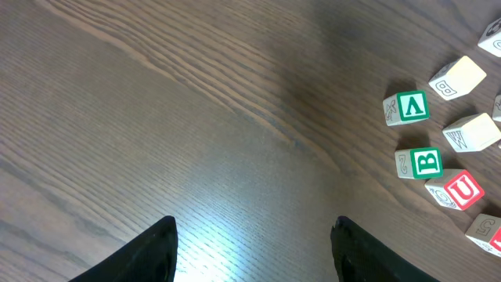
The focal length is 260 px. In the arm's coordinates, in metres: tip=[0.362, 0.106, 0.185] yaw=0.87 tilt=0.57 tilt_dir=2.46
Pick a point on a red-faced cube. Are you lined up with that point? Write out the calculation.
Red-faced cube: at (456, 191)
Spot straight below the gripper: (253, 191)
Error right in the image ≈ 0.203 m
Error up in the image ≈ 0.004 m
Image right, in the arm's axes = (cos(yaw), sin(yaw)) = (cos(0.87), sin(0.87)) = (0.645, 0.764)
Image up, in the arm's axes = (-sin(yaw), cos(yaw)) = (-0.764, 0.645)
Move = error right × image right + error up × image up = 0.203 × (0.645, 0.764) + 0.004 × (-0.764, 0.645) = (0.128, 0.158) m
New position = tip + move = (0.362, 0.106) + (0.128, 0.158) = (0.490, 0.264) m
Length of the move = √(0.128² + 0.158²) = 0.203 m
Lined up (within 0.02 m)? 0.203 ≥ 0.02, so no
